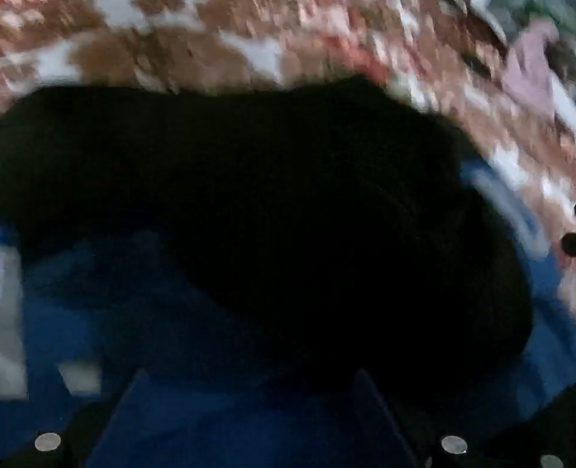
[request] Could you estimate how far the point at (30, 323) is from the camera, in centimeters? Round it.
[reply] I'd estimate 16 cm.
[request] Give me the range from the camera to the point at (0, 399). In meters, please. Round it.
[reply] Around 0.13 m.
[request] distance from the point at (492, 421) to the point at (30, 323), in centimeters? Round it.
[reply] Straight line: 29 cm.
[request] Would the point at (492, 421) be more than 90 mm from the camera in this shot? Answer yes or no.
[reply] Yes
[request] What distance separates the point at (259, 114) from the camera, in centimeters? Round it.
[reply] 26 cm, roughly.
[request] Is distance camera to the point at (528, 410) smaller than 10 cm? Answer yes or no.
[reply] No
